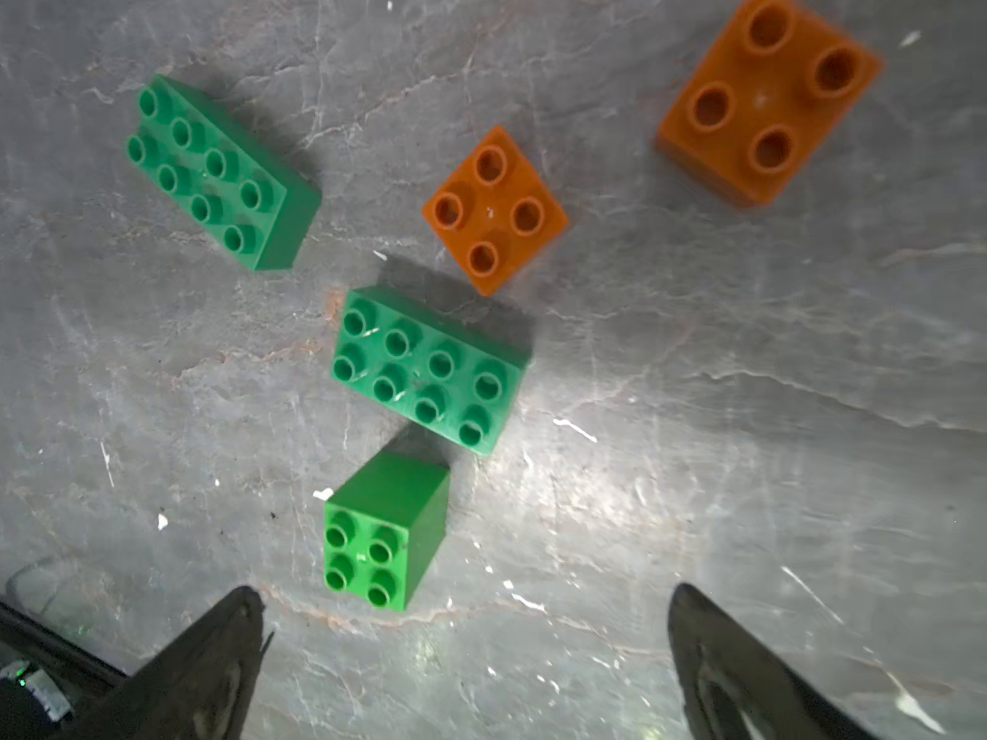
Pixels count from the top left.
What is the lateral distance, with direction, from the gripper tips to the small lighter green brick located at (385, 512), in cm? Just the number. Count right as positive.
-2.8
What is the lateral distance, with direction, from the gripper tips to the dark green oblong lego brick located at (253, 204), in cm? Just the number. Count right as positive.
-7.3
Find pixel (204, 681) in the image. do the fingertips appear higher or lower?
higher
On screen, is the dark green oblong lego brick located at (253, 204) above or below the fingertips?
above
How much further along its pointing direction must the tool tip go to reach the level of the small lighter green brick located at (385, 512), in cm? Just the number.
4.0
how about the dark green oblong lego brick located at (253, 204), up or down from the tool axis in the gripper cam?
up
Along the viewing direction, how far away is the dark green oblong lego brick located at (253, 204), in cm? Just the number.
14.0
